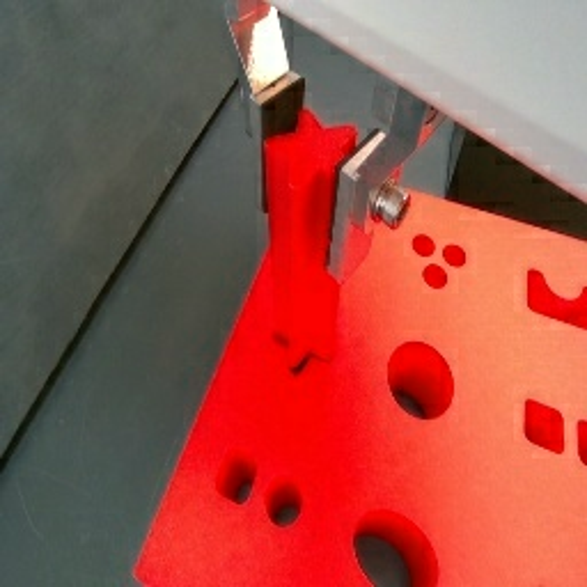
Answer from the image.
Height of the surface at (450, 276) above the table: 5 cm
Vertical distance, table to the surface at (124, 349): 0 cm
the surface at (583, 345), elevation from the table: 5 cm
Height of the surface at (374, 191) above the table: 15 cm
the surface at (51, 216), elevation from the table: 5 cm
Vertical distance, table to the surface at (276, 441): 5 cm
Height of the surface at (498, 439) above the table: 5 cm
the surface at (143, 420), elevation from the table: 0 cm
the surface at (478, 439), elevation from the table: 5 cm
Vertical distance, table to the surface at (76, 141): 6 cm
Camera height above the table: 23 cm
